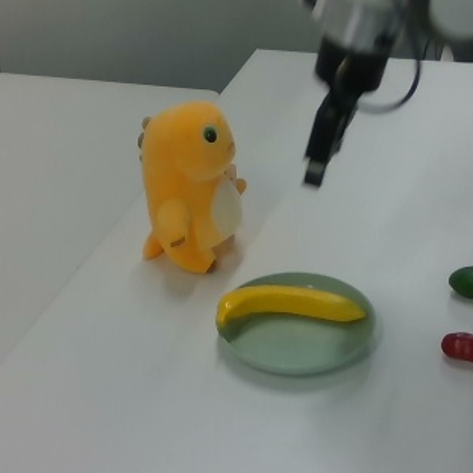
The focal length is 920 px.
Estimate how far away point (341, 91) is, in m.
0.987
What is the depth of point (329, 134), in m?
0.984
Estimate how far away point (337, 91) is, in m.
0.989
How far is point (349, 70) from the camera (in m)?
0.971
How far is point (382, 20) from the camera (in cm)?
92.8
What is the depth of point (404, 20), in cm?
94.5
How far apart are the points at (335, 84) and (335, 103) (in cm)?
2.3
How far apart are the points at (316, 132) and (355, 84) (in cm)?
6.5
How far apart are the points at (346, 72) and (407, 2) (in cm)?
9.1
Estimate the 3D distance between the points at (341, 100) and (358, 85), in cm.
2.4
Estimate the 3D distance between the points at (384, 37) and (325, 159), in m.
0.140
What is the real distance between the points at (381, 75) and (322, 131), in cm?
8.7
